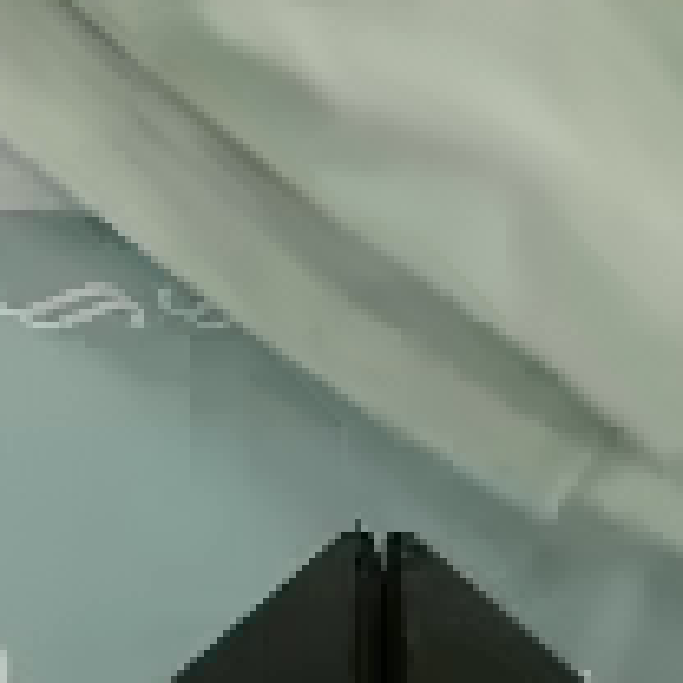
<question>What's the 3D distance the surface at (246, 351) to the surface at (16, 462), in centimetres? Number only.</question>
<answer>5.3</answer>
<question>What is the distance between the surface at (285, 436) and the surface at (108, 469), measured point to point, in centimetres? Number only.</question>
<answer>3.9</answer>
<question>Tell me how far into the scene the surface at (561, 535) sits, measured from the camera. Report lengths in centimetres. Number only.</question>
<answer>36.7</answer>
